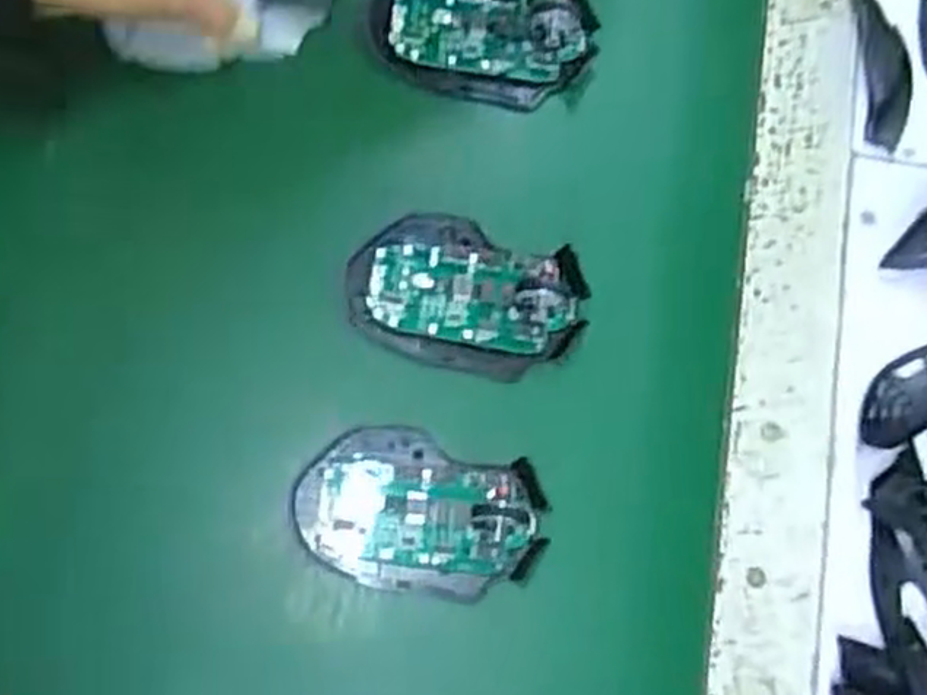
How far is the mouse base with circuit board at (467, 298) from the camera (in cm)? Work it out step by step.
Opposite edges: (348, 266), (587, 326)
Real size ≈ 12.0 cm
Apparent size = √((587 - 348)² + (326 - 266)²) = 246 px
Focal length ≈ 1080 px
Distance from the camera = focal length × real size / apparent size = 1080 × 12.0 / 246 = 52.7 cm
